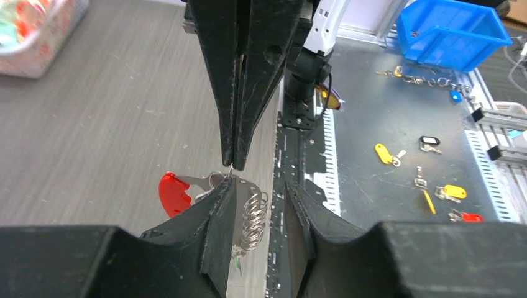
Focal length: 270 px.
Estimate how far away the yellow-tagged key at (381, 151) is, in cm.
54.0
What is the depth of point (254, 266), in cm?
42.7
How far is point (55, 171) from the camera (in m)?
0.458
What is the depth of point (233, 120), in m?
0.149
